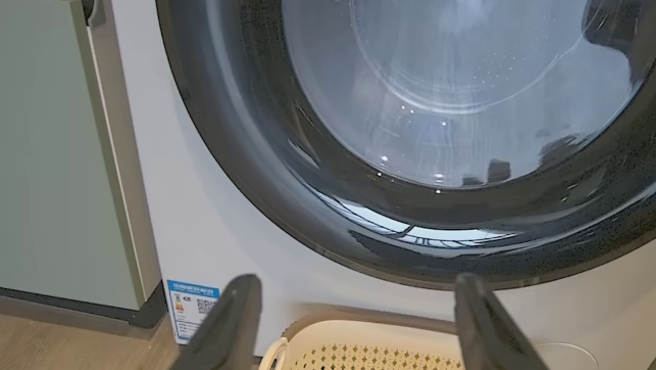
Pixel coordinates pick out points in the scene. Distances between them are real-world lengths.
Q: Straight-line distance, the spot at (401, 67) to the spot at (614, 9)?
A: Around 172 millimeters
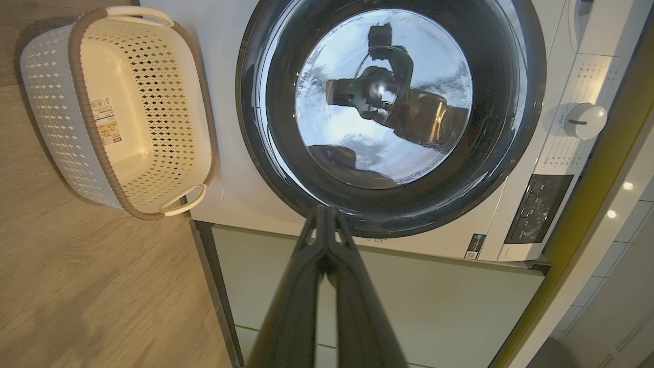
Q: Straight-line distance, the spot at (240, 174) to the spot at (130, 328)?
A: Around 401 millimeters
